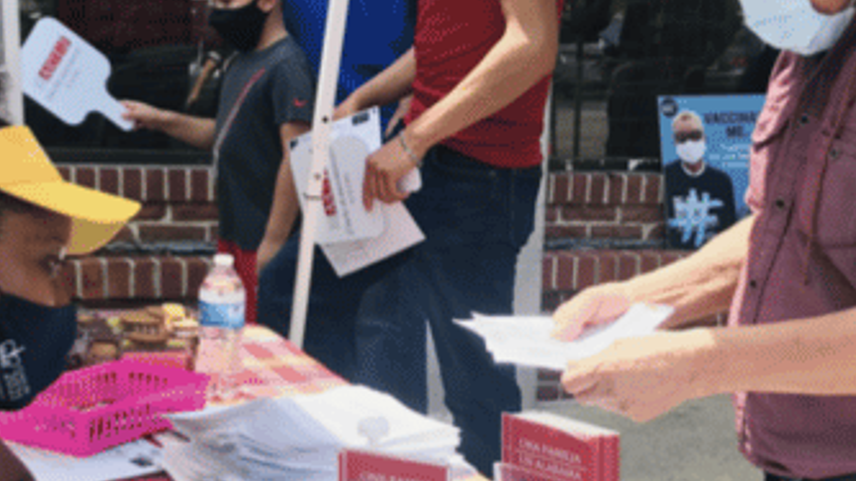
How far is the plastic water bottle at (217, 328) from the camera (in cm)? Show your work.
Edge pixels: (224, 252), (214, 403)
Actual size ≈ 28.9 cm
Size in pixels = √((224 - 214)² + (403 - 252)²) = 151 px
Focal length ≈ 1520 px
Distance = focal length × actual size / size in pixels = 1520 × 28.9 / 151 = 290.9 cm
